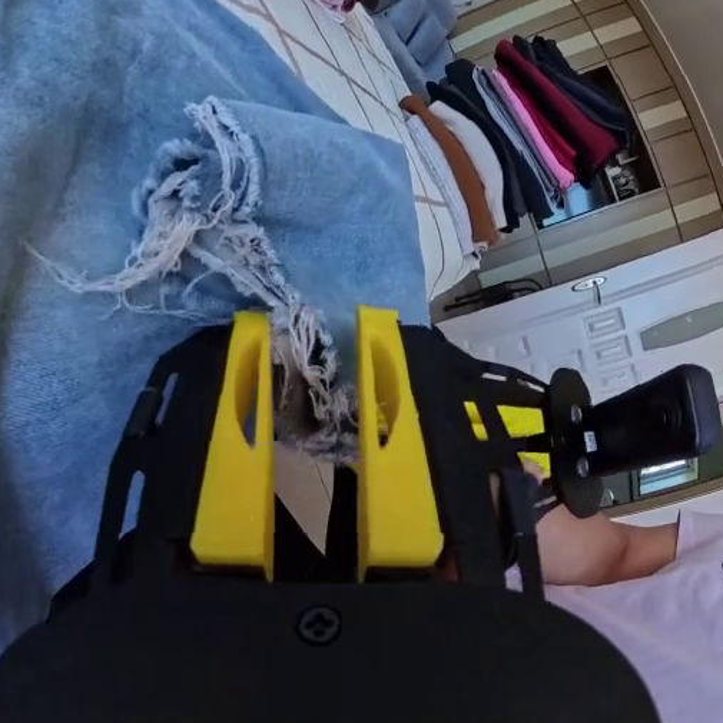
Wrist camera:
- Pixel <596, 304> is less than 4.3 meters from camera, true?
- Yes.
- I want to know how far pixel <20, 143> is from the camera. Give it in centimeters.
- Looking through the camera, pixel <20, 143> is about 8.1 centimeters away.
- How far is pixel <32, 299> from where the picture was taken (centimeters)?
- Looking through the camera, pixel <32, 299> is about 10.2 centimeters away.
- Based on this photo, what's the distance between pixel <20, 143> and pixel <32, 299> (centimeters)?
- Taking depth into account, pixel <20, 143> and pixel <32, 299> are 5.2 centimeters apart.
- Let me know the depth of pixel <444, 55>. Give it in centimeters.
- Pixel <444, 55> lies at roughly 319.9 centimeters from the camera.
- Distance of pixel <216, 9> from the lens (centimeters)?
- The camera is separated from pixel <216, 9> by 18.5 centimeters.
